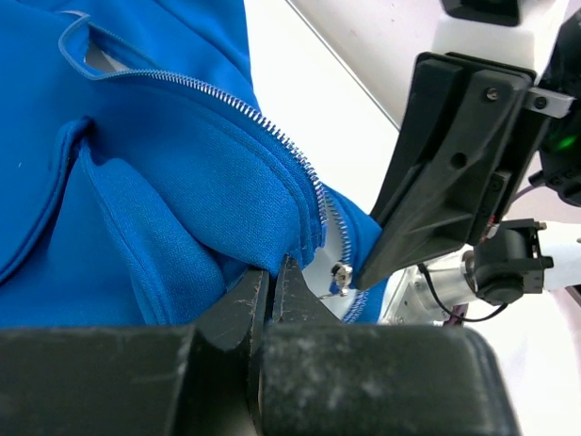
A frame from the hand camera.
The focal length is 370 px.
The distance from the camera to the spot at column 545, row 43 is 17.4 centimetres.
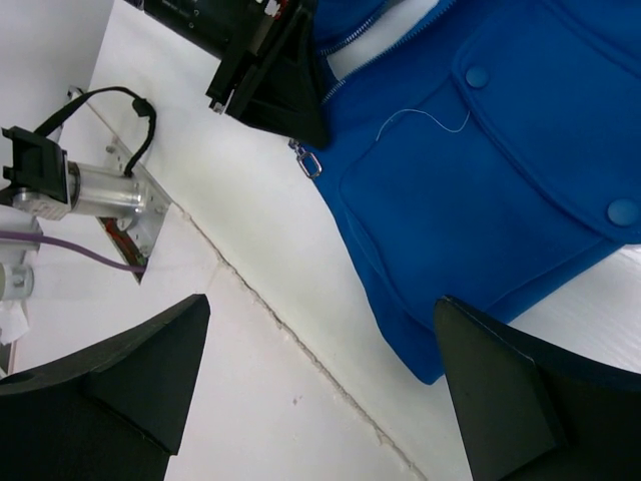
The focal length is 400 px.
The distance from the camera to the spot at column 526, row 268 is 22.5 centimetres.
